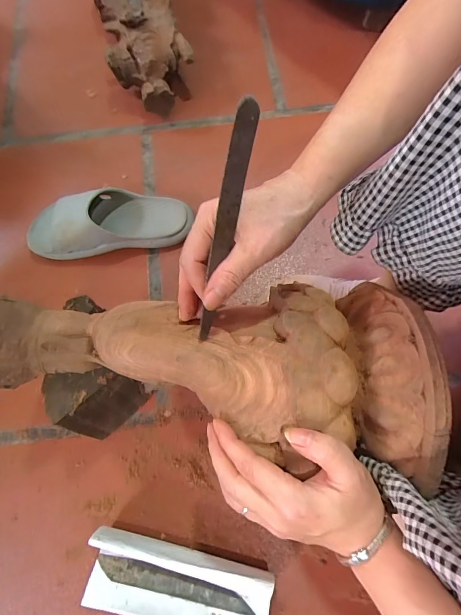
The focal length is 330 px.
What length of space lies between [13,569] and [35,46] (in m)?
0.902

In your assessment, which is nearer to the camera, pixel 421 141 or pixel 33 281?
pixel 421 141

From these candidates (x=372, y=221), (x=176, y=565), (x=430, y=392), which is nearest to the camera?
(x=430, y=392)

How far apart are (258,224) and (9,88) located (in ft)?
2.336

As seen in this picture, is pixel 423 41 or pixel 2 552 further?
pixel 2 552

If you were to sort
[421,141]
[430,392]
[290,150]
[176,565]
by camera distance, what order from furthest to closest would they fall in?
[290,150] > [176,565] > [430,392] > [421,141]

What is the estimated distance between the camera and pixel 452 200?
0.236 m

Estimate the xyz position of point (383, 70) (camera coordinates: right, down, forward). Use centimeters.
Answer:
(11.0, -17.1, 24.2)

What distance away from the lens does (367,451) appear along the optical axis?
0.282 m

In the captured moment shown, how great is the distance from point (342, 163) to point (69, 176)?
0.496 m

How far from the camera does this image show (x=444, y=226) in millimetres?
256

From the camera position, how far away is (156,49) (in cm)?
55.1

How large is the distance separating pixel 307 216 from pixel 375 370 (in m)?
0.139

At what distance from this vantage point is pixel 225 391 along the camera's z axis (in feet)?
0.882

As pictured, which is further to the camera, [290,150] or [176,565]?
[290,150]

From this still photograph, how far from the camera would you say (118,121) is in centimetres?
61.6

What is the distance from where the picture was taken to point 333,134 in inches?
9.78

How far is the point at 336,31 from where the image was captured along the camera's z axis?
657 millimetres

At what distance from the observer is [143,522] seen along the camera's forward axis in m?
0.425

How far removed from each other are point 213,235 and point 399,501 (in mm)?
225

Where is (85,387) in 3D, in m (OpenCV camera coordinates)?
(-0.150, 0.082, 0.345)

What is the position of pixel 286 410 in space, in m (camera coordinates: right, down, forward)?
(0.044, 0.079, 0.259)
